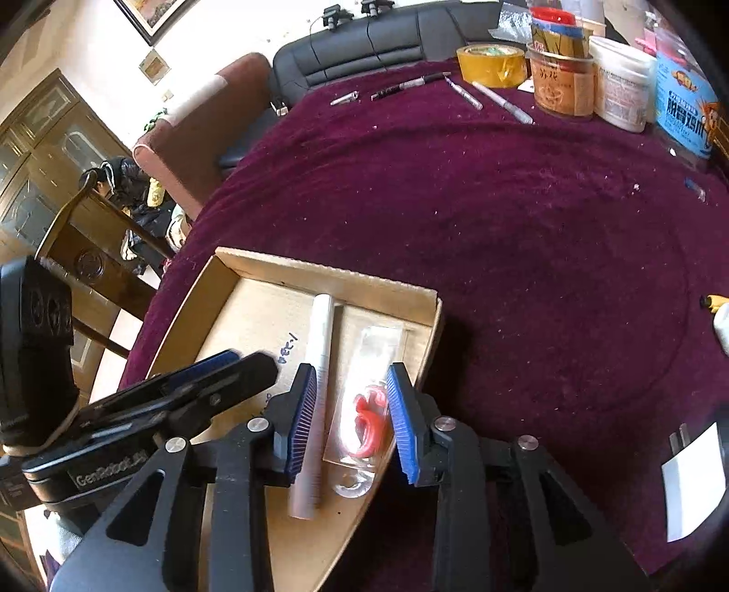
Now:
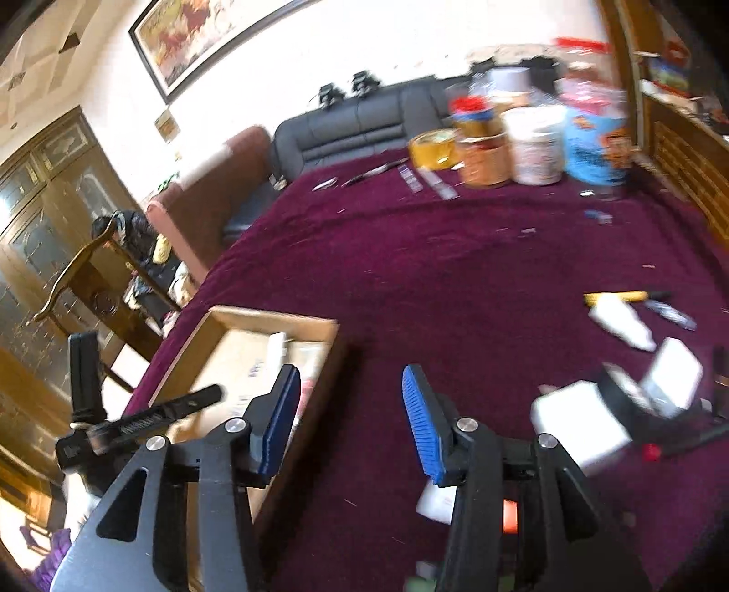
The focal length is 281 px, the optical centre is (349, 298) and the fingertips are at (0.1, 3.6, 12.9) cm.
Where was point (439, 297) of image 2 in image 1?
[549, 259]
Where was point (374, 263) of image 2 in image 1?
[440, 198]
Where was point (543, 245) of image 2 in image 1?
[651, 209]
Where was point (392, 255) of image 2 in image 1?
[463, 190]
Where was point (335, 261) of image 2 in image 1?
[377, 193]
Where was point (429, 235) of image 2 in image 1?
[511, 168]
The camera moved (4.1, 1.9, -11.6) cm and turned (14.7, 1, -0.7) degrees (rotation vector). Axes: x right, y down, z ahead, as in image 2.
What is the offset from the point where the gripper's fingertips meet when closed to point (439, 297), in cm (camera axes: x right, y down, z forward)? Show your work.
Match in image 1: (549, 259)
Lens distortion: too large to triangulate
Depth by eye: about 26.7 cm
Right of the camera: about 8.9 cm
Down from the camera: about -0.1 cm
Offset = (right, down, depth) - fingertips = (8.9, -0.1, 26.7) - (0.1, 3.6, 12.9) = (8.8, -3.7, 13.8) cm
Between the fingers? no
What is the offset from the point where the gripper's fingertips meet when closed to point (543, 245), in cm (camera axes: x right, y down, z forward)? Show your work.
Match in image 1: (651, 209)
Lens distortion: too large to triangulate
Depth by eye: about 25.4 cm
Right of the camera: about 21.5 cm
Down from the camera: about -5.9 cm
Offset = (right, down, depth) - fingertips = (21.5, -5.9, 25.4) - (0.1, 3.6, 12.9) = (21.4, -9.5, 12.5) cm
Between the fingers? no
